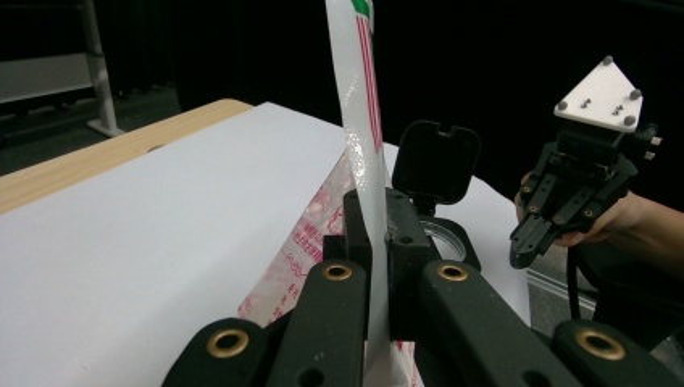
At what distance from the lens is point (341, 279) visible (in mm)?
70

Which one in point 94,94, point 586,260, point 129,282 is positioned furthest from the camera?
point 94,94

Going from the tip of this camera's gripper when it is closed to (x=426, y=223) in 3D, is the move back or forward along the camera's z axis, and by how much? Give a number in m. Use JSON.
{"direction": "forward", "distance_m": 0.206}

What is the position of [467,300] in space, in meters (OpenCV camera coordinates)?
(0.023, 0.020, 0.063)

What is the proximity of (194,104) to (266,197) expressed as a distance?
53.08 inches

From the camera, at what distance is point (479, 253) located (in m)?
0.425

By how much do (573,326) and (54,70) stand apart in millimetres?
2022

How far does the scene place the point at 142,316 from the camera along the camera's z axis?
0.281m

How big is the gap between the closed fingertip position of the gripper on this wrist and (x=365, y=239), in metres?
0.029

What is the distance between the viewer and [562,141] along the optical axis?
28.3 cm

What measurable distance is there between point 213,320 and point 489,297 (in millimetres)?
276

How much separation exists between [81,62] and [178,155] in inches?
61.20

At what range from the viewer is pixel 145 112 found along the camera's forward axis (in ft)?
6.672

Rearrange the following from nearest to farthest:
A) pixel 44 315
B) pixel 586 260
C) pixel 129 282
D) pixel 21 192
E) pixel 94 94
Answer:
pixel 44 315 → pixel 129 282 → pixel 21 192 → pixel 586 260 → pixel 94 94

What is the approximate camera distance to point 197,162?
18.88 inches

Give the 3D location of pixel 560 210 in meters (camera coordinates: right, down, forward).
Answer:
(0.183, 0.015, 0.288)

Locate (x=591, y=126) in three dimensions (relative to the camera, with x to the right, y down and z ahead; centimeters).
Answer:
(19.4, -5.1, 26.8)

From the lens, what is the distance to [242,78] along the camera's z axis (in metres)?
1.566

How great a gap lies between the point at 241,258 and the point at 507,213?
1.258 ft

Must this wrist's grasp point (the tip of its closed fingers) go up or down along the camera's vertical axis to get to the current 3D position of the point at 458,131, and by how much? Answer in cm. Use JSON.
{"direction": "up", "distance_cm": 6.1}

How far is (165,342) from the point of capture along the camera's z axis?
0.267 meters

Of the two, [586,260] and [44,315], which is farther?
[586,260]

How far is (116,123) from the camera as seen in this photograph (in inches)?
72.70

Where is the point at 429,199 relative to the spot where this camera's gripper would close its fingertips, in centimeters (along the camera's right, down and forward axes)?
(7.4, -0.1, 22.0)

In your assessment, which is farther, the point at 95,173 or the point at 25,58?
the point at 25,58

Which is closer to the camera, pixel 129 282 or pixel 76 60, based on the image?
pixel 129 282

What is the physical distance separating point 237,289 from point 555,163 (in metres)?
0.302
